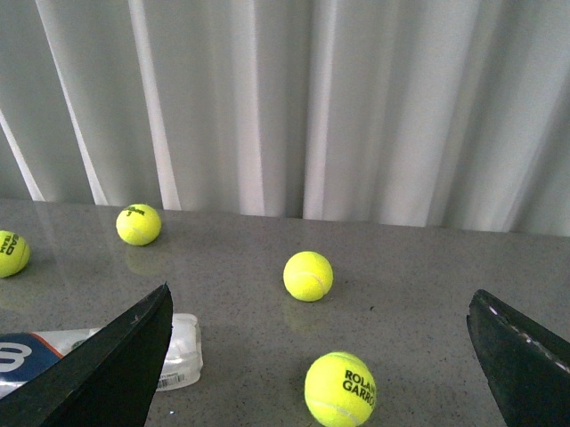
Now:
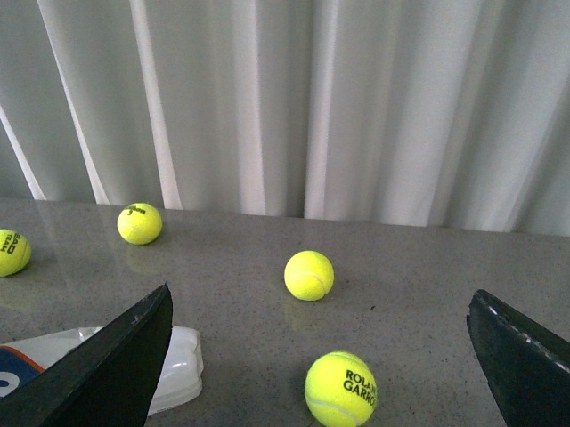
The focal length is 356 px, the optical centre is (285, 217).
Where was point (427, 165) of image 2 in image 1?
[426, 166]
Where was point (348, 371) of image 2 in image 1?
[347, 371]
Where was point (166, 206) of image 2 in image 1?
[165, 207]
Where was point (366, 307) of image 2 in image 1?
[365, 307]
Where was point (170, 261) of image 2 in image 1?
[169, 262]
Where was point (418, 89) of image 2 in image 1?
[416, 90]
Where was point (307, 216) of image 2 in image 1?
[306, 217]
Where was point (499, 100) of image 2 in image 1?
[497, 101]
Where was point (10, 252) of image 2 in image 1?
[9, 253]
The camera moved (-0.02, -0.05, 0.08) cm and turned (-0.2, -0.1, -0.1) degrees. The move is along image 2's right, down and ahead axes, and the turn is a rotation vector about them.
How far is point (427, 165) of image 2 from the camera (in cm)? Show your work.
In image 1: (426, 166)
Lens distortion: small
Without the rotation = (426, 166) rotated by (0.2, 0.1, 0.1) degrees = (427, 165)
Parallax in x = 427 - 427 = 0 px, too small to triangulate
Depth by eye ≈ 60.0 cm
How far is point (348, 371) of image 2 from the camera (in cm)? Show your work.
In image 1: (347, 371)
Lens distortion: small
Without the rotation = (347, 371) rotated by (0.2, 0.1, 0.1) degrees = (347, 370)
Parallax in x = 347 - 348 = -1 px, too small to triangulate
Depth by eye ≈ 31.3 cm
